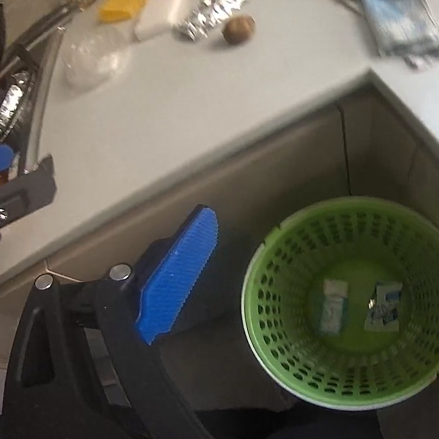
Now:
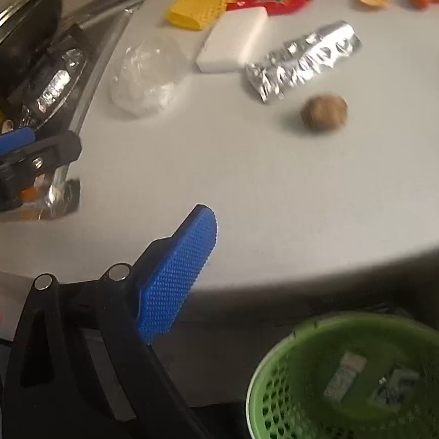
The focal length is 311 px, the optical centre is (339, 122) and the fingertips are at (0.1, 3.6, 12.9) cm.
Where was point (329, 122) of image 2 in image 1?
[243, 32]
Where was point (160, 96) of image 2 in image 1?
[111, 61]
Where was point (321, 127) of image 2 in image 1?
[239, 39]
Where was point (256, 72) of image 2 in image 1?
[183, 23]
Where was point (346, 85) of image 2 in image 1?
[251, 14]
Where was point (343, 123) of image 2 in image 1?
[253, 31]
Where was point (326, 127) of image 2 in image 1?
[242, 38]
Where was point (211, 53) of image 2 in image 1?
[145, 23]
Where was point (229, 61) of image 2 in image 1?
[160, 23]
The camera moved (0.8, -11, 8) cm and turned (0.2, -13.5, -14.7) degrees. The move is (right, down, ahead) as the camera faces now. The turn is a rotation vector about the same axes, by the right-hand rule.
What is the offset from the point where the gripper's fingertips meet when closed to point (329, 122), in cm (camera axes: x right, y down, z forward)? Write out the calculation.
Same point in image 1: (243, 32)
Lens distortion: too large to triangulate
Depth by eye ~ 24.4 cm
Right of the camera = (x - centre x) * depth / focal length = (329 - 339) * 24.4 / 311 = -0.8 cm
Down from the camera = (y - centre y) * depth / focal length = (122 - 122) * 24.4 / 311 = 0.0 cm
From the fingertips = (right, down, depth) - fingertips = (-0.8, 0.0, 24.4) - (0.1, 3.6, 12.9) = (-0.9, -3.6, 11.5) cm
Would the fingertips close on that exact spot? no
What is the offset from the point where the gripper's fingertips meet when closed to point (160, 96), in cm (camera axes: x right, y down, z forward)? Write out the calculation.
Same point in image 1: (111, 61)
Lens distortion: too large to triangulate
Depth by eye ~ 29.6 cm
Right of the camera ~ -19.4 cm
Down from the camera ~ -2.9 cm
From the fingertips = (right, down, depth) - fingertips = (-19.4, -2.9, 29.6) - (0.1, 3.6, 12.9) = (-19.5, -6.5, 16.7) cm
Would the fingertips close on that exact spot? no
